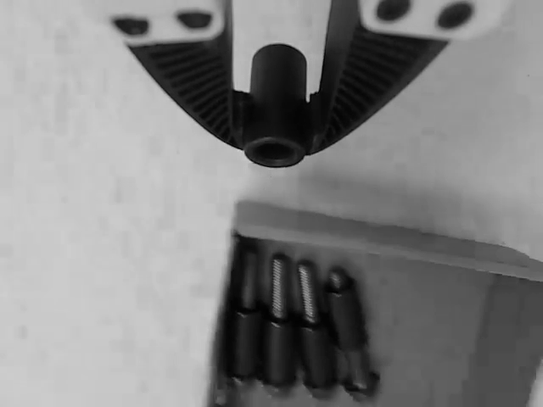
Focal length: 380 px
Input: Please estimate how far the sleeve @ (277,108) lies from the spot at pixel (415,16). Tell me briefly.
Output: Roughly 0.051 m.
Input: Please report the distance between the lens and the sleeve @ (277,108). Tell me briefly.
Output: Depth: 0.116 m.
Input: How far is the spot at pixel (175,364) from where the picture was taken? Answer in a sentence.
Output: Its depth is about 0.209 m.
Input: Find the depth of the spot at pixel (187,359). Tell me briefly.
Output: Estimated at 0.209 m.
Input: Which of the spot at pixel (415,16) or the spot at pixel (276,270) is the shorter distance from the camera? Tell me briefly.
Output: The spot at pixel (415,16), it seems.
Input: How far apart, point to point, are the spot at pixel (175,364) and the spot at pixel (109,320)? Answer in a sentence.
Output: They're about 0.043 m apart.
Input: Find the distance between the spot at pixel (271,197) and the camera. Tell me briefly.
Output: 0.193 m or so.
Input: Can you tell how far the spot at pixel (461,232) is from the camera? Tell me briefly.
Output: Looks like 0.202 m.
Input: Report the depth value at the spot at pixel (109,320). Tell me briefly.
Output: Approximately 0.202 m.
